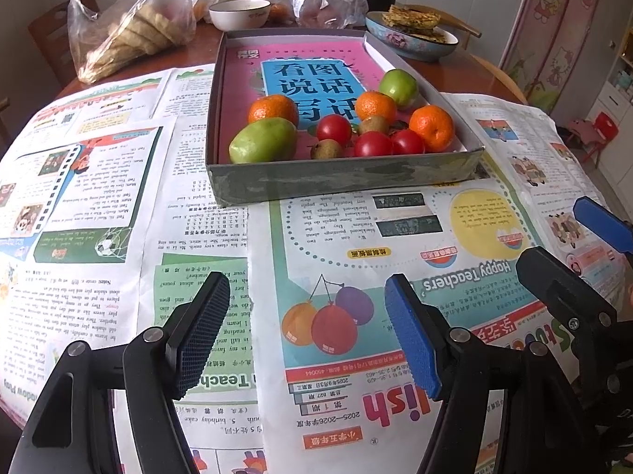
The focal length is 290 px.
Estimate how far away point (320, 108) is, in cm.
27.6
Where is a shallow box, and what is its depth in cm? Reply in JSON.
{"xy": [242, 71], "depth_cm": 32.1}
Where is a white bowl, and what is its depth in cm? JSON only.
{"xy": [242, 14], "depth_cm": 39.2}
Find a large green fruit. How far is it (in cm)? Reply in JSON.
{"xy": [268, 140], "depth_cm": 18.1}
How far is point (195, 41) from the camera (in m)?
0.43
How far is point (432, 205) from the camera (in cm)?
21.8
